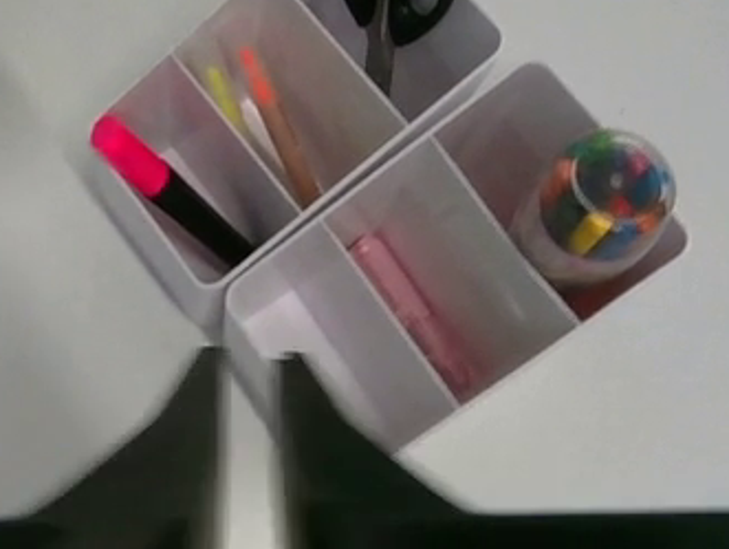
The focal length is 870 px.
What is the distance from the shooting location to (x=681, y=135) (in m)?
0.509

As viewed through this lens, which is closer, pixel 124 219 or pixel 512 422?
pixel 124 219

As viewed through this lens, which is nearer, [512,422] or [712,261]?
[512,422]

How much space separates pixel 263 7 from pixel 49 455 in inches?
8.81

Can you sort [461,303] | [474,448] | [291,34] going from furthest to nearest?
[474,448] → [461,303] → [291,34]

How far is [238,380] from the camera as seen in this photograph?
0.415 metres

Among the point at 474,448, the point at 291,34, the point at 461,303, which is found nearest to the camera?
the point at 291,34

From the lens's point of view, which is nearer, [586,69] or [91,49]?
[91,49]

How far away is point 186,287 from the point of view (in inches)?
15.06

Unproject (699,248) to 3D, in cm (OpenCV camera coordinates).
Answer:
(17.9, -1.5, 48.8)

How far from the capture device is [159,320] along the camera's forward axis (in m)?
0.417

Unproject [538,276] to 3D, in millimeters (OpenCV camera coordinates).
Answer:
(64, 1, 335)

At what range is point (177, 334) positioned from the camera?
0.417 meters

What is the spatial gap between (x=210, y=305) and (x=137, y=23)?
0.188m

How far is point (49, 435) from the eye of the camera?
39.0 centimetres

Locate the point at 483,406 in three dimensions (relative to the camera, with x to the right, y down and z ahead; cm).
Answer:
(5.7, 6.5, 43.7)

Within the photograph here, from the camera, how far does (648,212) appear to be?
30.5 centimetres

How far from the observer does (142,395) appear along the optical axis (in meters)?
0.404

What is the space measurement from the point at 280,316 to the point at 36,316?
11.9 centimetres

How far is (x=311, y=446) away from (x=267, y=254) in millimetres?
256

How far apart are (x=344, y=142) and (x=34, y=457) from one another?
0.665 ft

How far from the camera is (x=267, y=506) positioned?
0.401 meters

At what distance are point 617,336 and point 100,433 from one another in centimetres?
26.4
